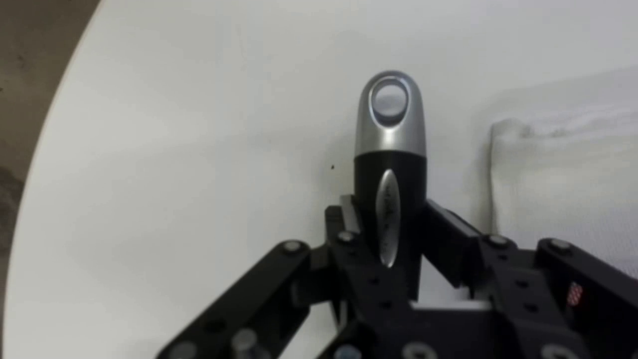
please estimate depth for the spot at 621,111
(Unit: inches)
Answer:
6.8 inches
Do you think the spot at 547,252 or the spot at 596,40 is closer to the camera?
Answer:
the spot at 547,252
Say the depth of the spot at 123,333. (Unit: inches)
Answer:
8.7 inches
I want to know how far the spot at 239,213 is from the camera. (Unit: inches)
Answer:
8.0 inches
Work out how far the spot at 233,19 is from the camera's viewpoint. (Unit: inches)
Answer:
7.3 inches
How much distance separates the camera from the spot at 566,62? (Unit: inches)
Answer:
6.8 inches
